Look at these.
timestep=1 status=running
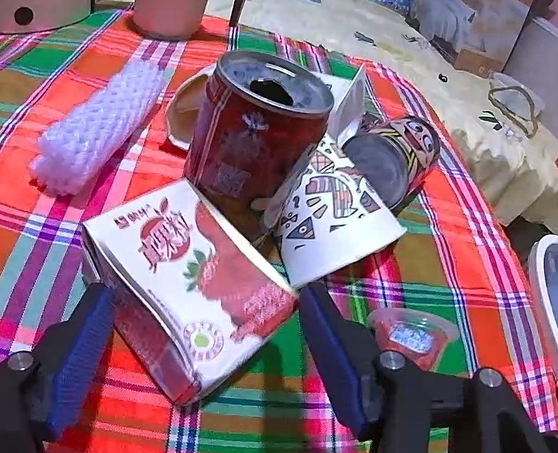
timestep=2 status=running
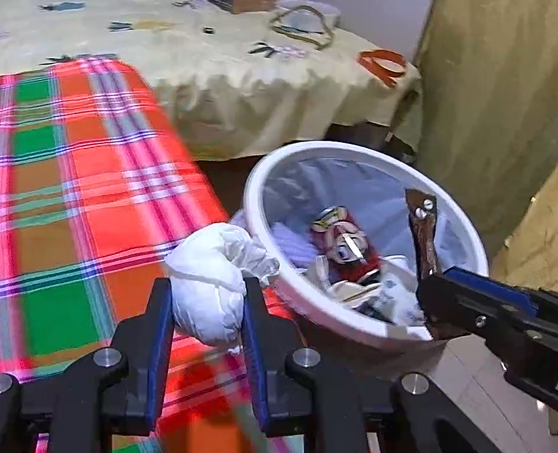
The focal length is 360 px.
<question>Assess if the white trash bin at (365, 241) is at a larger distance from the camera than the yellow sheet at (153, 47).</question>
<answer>Nope.</answer>
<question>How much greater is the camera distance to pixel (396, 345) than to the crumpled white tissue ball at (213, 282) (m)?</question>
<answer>Roughly 0.115 m.</answer>
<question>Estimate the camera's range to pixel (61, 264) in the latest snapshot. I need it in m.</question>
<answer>Roughly 0.200 m.</answer>
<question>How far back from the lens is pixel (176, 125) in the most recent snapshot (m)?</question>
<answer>Roughly 0.643 m.</answer>
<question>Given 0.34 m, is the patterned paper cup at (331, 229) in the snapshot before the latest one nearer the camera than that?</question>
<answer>Yep.</answer>
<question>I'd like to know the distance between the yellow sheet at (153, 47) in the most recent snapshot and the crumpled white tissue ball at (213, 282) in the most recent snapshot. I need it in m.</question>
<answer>Roughly 0.746 m.</answer>
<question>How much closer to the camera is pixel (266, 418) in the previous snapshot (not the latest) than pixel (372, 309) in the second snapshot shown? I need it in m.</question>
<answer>0.164 m.</answer>
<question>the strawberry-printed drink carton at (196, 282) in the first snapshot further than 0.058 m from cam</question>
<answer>Yep.</answer>
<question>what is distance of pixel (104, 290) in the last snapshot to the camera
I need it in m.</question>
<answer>Roughly 0.199 m.</answer>
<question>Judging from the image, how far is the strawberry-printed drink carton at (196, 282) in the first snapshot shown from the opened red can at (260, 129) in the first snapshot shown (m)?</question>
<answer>Roughly 0.056 m.</answer>
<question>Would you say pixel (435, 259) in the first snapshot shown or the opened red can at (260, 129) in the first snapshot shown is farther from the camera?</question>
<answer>Pixel (435, 259) in the first snapshot shown.</answer>
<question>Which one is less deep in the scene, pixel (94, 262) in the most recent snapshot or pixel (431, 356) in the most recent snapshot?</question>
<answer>Pixel (94, 262) in the most recent snapshot.</answer>
